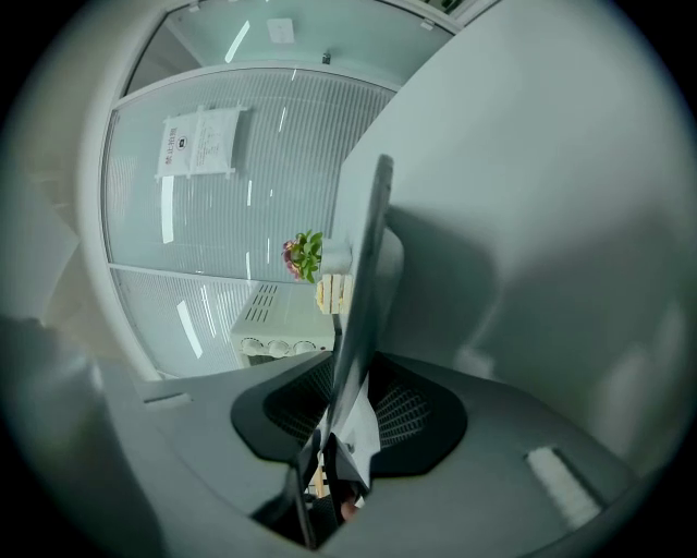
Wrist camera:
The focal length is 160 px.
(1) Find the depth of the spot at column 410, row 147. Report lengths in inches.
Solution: 5.7 in
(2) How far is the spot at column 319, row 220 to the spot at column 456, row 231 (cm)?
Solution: 70.5 cm
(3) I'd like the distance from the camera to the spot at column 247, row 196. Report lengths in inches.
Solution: 24.6 in
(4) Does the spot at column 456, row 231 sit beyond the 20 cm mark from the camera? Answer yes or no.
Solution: no
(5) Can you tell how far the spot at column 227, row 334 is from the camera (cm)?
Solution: 86.6 cm
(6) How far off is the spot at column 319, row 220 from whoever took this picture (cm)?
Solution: 73.1 cm
